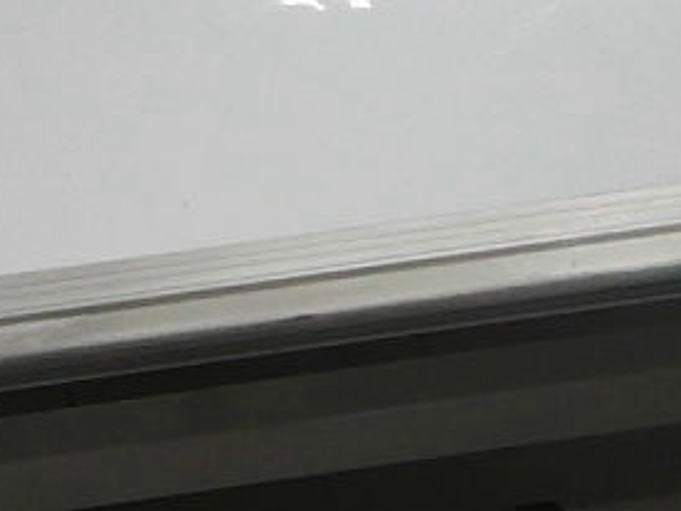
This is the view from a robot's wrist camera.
Operator: Depth of the surface at (272, 206) from the viewer? Reply in plain English.
Robot: Along the camera's viewing axis, the surface at (272, 206) is 248mm out.
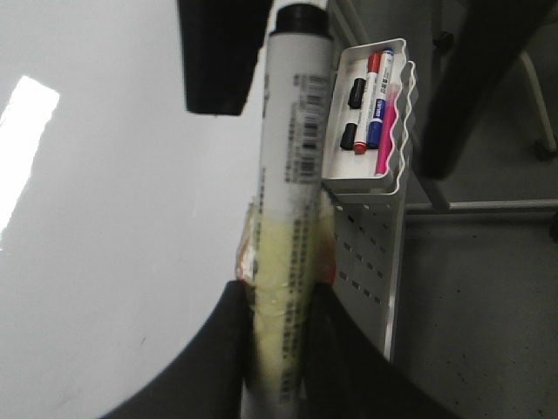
Operator: Depth of the surface at (227, 369) from the viewer? Reply in plain English.
Robot: Along the camera's viewing axis, the surface at (227, 369) is 73mm out.
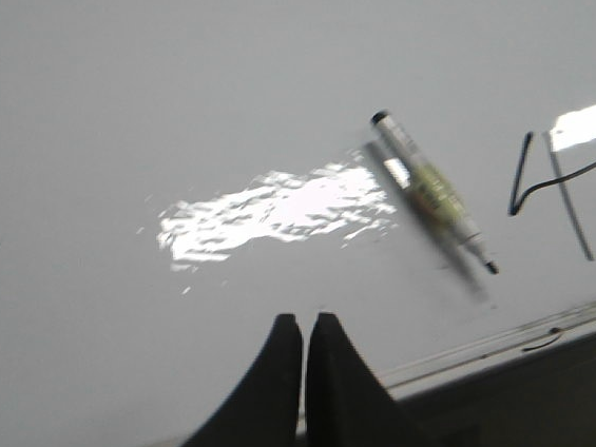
Operator: Depth of the surface at (255, 333) from the viewer? Reply in plain English.
Robot: Along the camera's viewing axis, the surface at (255, 333) is 289mm out.
